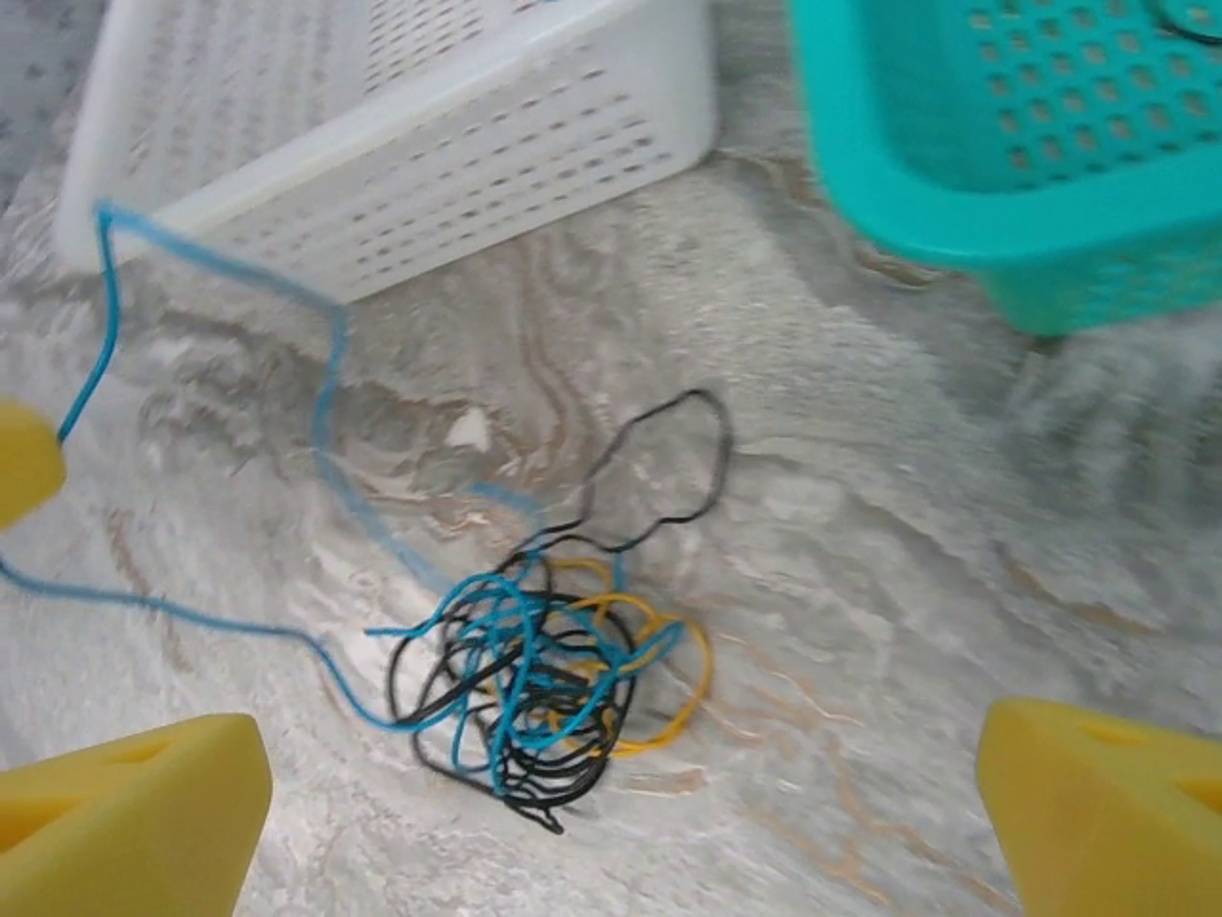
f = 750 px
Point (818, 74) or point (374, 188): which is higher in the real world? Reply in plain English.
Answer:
Of point (818, 74) and point (374, 188), point (818, 74) is higher.
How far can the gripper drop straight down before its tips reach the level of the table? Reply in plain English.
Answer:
The tool tip's height over the table is 12.7 cm.
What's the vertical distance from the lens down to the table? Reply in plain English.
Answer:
The camera is 21.8 cm above the table.
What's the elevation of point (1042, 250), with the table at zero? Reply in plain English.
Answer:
Relative to the table, the height of point (1042, 250) is 10.5 cm.
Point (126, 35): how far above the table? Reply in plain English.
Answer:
Measured up from the table, point (126, 35) is at 10.4 cm.
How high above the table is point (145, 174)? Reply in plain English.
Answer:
Point (145, 174) is 8.7 cm above the table.
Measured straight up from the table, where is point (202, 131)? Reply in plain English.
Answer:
Point (202, 131) is 7.0 cm above the table.
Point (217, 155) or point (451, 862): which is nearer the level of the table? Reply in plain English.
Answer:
The one that's lower is point (451, 862).
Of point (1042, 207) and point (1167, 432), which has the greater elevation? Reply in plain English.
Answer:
Of point (1042, 207) and point (1167, 432), point (1042, 207) is higher.
